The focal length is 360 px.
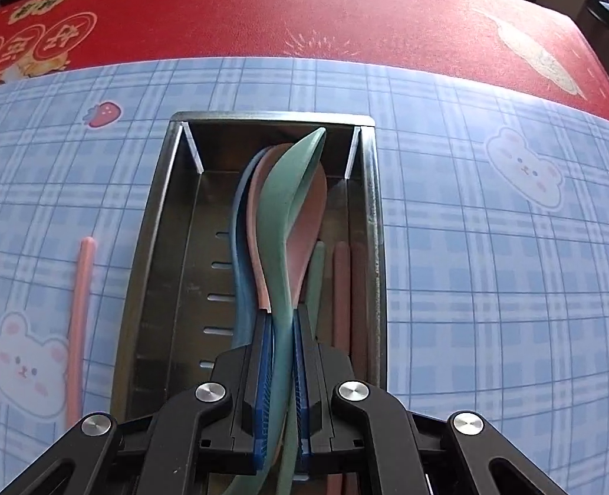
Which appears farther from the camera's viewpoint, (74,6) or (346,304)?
(74,6)

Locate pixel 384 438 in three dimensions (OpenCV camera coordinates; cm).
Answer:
(1.6, 3.8, 6.5)

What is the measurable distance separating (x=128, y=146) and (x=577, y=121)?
13.68 inches

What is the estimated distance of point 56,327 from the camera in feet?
0.508

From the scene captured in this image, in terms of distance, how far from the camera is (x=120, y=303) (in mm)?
163

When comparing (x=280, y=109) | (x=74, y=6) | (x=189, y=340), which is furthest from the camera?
(x=74, y=6)

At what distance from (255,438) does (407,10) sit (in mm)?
346

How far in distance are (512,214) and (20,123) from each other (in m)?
0.355

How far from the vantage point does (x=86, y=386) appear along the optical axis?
0.145 metres

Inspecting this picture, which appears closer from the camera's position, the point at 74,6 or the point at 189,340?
the point at 189,340

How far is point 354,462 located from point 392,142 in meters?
0.182

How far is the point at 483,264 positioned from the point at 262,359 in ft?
0.455

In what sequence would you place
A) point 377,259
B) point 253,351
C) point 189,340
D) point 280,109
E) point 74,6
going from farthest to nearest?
point 74,6 → point 280,109 → point 189,340 → point 377,259 → point 253,351

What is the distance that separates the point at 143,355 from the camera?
12.3 centimetres

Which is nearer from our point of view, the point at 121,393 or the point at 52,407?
the point at 121,393

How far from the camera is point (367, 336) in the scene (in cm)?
12.5

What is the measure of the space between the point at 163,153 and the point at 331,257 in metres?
0.092

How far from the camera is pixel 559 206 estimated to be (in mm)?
197

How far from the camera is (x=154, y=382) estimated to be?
13.4 centimetres

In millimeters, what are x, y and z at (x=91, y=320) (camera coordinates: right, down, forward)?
(-106, 37, 158)

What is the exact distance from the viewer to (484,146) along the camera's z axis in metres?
0.211

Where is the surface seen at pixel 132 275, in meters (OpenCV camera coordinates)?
(-0.065, 0.011, 0.128)

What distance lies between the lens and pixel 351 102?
21.9 centimetres
